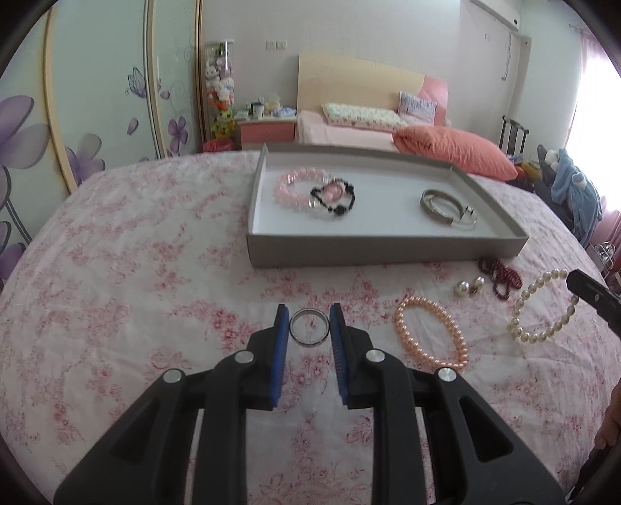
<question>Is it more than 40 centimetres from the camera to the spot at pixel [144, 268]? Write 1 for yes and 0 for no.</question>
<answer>0</answer>
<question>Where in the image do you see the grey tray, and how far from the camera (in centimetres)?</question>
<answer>[388, 248], 18.8 centimetres</answer>
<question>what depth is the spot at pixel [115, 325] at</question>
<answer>About 13.6 centimetres</answer>
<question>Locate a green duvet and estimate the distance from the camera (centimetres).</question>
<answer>This image doesn't seem to have a green duvet in it.</answer>
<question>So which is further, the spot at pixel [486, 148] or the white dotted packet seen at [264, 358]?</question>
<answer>I don't see a white dotted packet.</answer>
